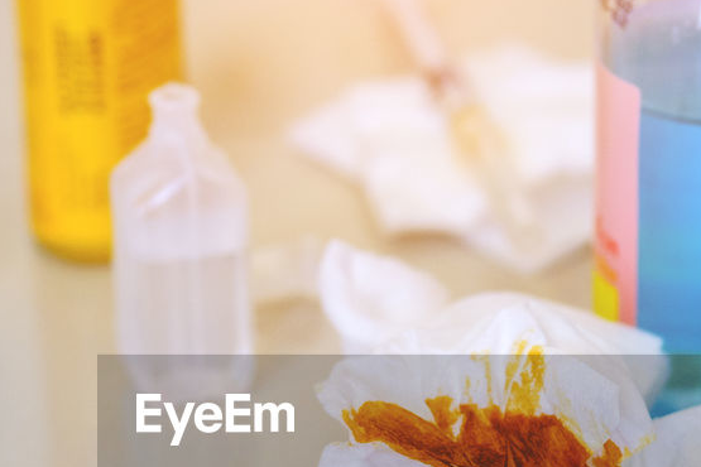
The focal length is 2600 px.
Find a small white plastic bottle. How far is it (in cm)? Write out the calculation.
Pixel: (182, 255)
Edge pixels: (168, 83), (191, 398)
Span in pixels = √((191 - 168)² + (398 - 83)²) = 316 px
Physical span ≈ 4.5 cm
Distance from the camera = focal length × physical span / span in pixels = 2600 × 4.5 / 316 = 37.0 cm
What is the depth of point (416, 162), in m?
0.428
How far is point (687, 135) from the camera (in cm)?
34.6
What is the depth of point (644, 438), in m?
0.325
